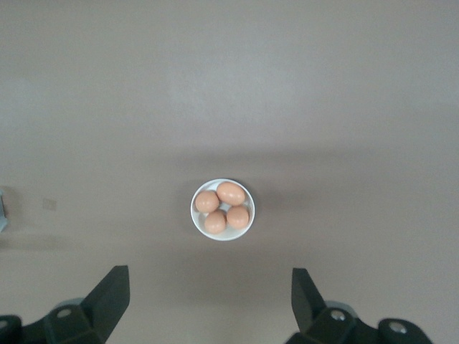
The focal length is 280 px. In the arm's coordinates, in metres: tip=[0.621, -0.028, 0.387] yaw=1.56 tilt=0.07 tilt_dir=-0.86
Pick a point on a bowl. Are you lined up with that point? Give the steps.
Bowl: pixel (194, 208)
Going straight down, the gripper lands at: (234, 171)
Offset right in the image ≈ -0.074 m
Offset up in the image ≈ -0.066 m
Image right, in the arm's axes = (cos(yaw), sin(yaw)) = (cos(1.56), sin(1.56)) = (0.011, 1.000)
Image up, in the arm's axes = (-sin(yaw), cos(yaw)) = (-1.000, 0.011)
Move = offset right × image right + offset up × image up = -0.074 × (0.011, 1.000) + (-0.066) × (-1.000, 0.011) = (0.065, -0.075) m
New position = tip + move = (0.621, -0.028) + (0.065, -0.075) = (0.686, -0.103) m
Length of the move = √(0.065² + (-0.075)²) = 0.099 m
Lined up (within 0.02 m)? 0.099 ≥ 0.02, so no
